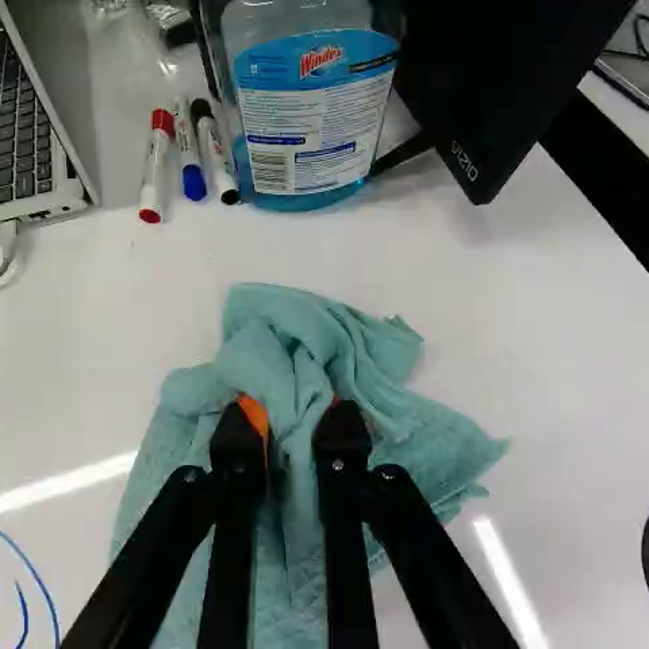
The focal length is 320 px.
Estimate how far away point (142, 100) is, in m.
0.322
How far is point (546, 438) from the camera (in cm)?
20.3
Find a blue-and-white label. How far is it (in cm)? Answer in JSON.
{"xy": [313, 91], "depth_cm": 18.0}
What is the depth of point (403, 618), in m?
0.171
